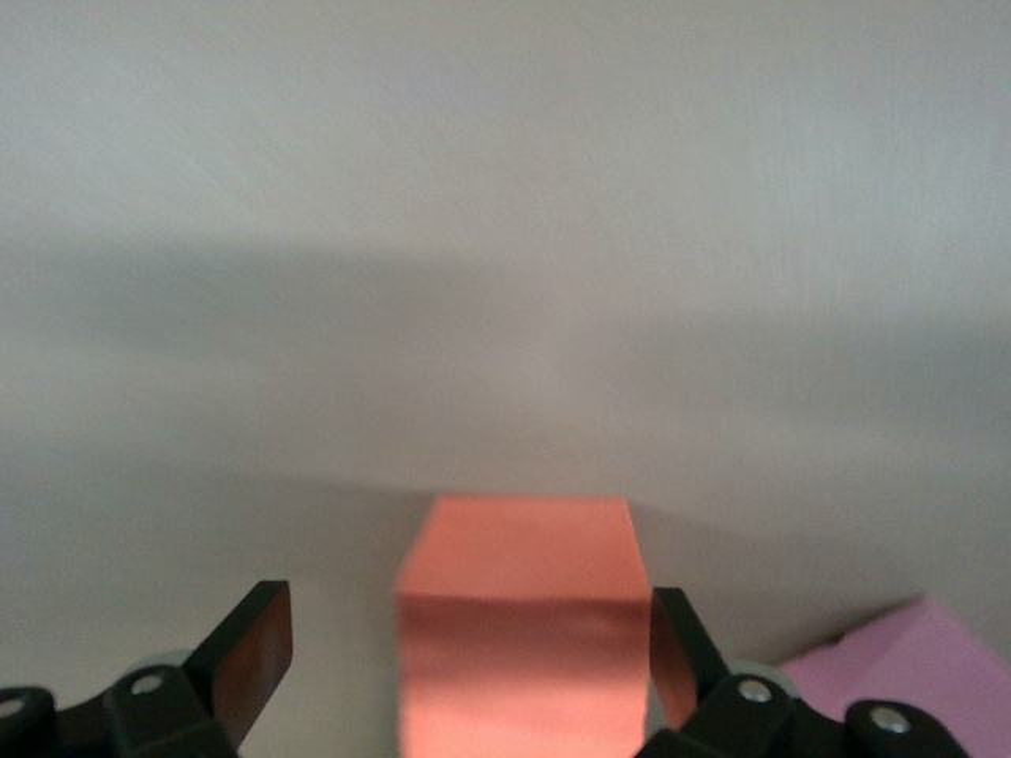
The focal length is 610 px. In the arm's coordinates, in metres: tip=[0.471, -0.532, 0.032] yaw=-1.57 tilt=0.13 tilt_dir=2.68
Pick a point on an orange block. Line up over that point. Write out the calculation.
Orange block: at (522, 624)
Where the gripper would land: (472, 617)
Gap right in the picture ≈ 0.015 m
Gap up in the picture ≈ 0.009 m
Picture right, in the arm's axes = (cos(yaw), sin(yaw)) = (cos(-1.57), sin(-1.57)) = (0.001, -1.000)
Picture up, in the arm's axes = (-sin(yaw), cos(yaw)) = (1.000, 0.001)
Move = gap right × picture right + gap up × picture up = 0.015 × (0.001, -1.000) + 0.009 × (1.000, 0.001) = (0.009, -0.015) m
Goal = tip + move = (0.471, -0.532) + (0.009, -0.015) = (0.480, -0.547) m
Distance to move = √(0.009² + (-0.015)²) = 0.017 m
Lined up before moving (within 0.02 m)? 0.017 < 0.02, so yes
